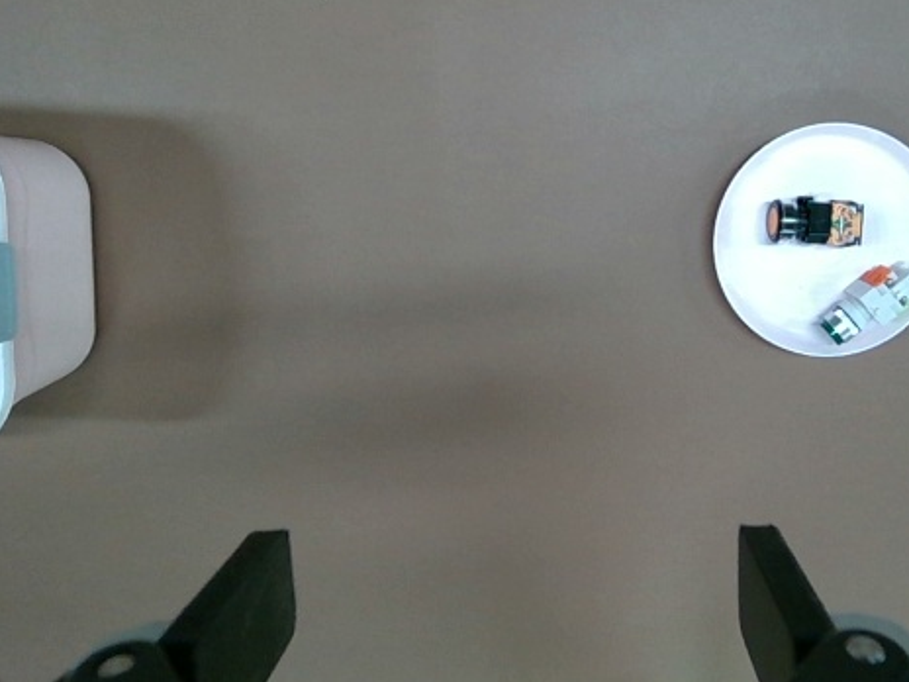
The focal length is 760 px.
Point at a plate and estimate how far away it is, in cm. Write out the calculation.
Pixel: (780, 287)
Endpoints: (831, 124), (831, 355)
Span in pixels = 355 - 124 = 231 px
Physical span ≈ 18.3 cm
Distance = focal length · physical span / span in pixels = 760 · 18.3 / 231 = 60.2 cm
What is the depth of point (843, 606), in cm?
65.5
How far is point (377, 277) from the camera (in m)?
0.624
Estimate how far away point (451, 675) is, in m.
0.672
